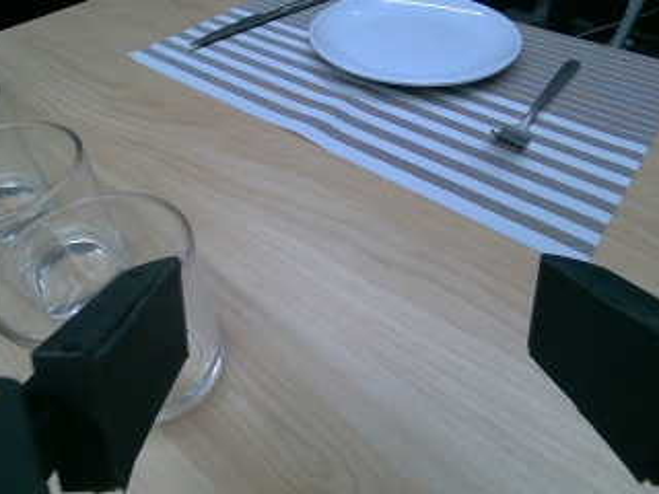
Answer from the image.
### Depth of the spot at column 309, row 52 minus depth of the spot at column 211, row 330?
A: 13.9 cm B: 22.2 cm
B

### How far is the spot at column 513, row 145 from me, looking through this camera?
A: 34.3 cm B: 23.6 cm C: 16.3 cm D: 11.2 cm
A

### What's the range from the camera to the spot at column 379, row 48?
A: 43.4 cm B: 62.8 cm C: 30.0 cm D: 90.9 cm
A

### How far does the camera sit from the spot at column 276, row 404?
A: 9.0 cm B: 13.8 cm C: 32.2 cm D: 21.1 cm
D

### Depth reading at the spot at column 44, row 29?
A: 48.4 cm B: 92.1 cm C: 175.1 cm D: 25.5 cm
A

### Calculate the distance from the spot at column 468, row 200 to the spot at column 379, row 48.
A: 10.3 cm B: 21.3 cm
B

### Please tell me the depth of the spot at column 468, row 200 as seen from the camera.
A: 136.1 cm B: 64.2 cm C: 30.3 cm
C

